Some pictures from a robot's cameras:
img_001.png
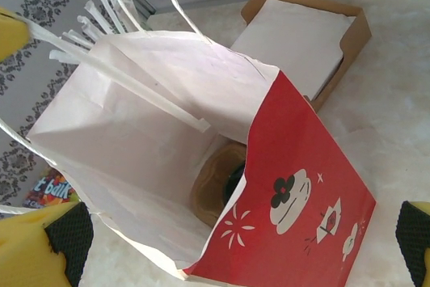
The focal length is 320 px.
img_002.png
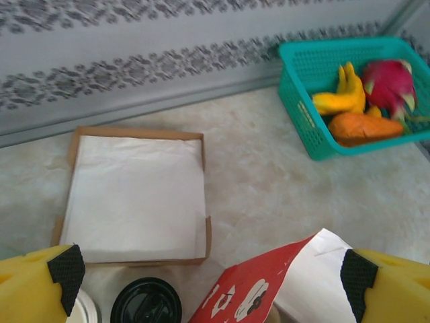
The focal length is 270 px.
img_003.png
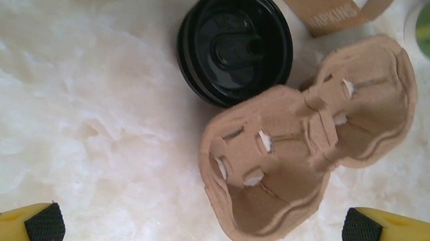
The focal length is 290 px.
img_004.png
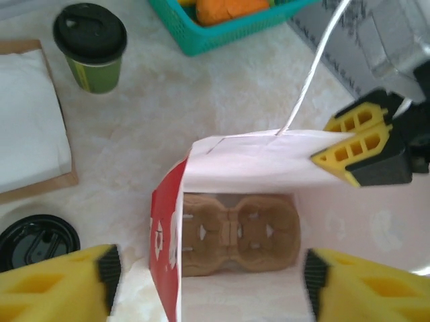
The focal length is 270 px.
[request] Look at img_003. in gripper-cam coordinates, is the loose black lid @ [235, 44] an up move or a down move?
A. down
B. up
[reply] B
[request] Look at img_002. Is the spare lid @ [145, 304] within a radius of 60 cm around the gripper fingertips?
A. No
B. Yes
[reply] B
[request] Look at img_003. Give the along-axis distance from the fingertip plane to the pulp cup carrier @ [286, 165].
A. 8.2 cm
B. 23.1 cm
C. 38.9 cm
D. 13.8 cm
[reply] D
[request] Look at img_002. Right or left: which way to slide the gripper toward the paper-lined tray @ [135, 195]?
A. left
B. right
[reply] A
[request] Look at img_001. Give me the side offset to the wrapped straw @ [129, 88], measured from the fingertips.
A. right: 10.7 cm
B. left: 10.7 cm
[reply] B
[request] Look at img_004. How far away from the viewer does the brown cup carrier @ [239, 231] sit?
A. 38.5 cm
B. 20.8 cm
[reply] A
